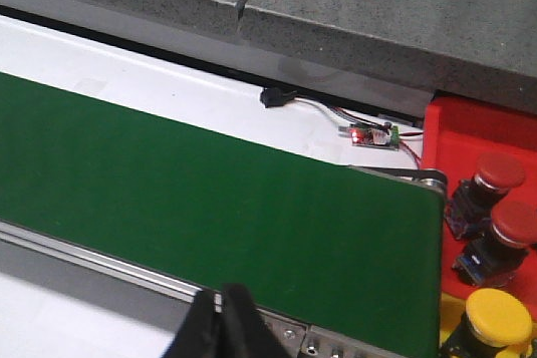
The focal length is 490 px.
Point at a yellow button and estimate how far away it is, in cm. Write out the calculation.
Pixel: (498, 317)
Edges: (468, 317), (530, 317)
Size in pixels = 530 − 468 = 62 px
Actual size ≈ 3.7 cm
Distance = focal length × actual size / size in pixels = 490 × 3.7 / 62 = 29.2 cm
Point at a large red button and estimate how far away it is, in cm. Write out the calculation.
Pixel: (501, 169)
Edges: (477, 170), (523, 170)
Size in pixels = 523 − 477 = 46 px
Actual size ≈ 3.5 cm
Distance = focal length × actual size / size in pixels = 490 × 3.5 / 46 = 37.3 cm
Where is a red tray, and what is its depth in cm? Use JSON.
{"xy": [465, 127], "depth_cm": 52.8}
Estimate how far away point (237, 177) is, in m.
0.382
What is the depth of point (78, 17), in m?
0.630
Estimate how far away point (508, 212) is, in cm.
36.1
